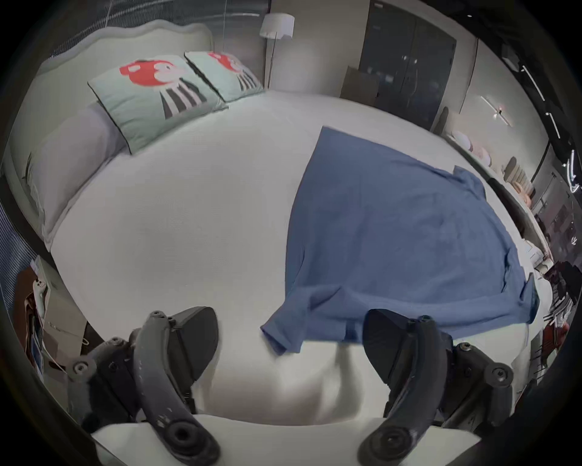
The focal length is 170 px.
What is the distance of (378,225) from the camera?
0.200 meters

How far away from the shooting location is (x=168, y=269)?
0.463ft

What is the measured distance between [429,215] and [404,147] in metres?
0.342

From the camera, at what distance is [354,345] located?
0.121 metres

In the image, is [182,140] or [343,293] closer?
[343,293]

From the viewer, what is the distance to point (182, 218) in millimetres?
180

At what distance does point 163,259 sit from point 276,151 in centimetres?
25.1

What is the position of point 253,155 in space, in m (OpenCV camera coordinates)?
(-0.066, -0.136, 0.279)

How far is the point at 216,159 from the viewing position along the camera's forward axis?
266mm

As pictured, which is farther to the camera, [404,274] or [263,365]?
[404,274]

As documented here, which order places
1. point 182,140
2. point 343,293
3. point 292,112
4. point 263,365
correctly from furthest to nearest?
point 292,112, point 182,140, point 343,293, point 263,365

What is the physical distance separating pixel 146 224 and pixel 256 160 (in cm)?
19.4

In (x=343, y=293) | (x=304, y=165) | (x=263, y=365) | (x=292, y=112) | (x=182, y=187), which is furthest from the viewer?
(x=292, y=112)

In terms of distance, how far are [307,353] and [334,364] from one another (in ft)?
0.085

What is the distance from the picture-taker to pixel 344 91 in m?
1.370

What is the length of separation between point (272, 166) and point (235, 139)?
14.1 cm

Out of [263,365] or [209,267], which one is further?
[209,267]

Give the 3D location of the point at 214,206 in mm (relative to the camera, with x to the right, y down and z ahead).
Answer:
(-94, -32, 196)

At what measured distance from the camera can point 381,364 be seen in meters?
0.069

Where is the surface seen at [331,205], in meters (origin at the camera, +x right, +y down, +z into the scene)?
(0.051, -0.035, 0.213)

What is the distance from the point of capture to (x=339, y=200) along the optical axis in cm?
22.0

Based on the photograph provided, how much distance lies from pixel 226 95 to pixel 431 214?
0.906 metres

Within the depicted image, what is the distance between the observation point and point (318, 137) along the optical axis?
354 mm
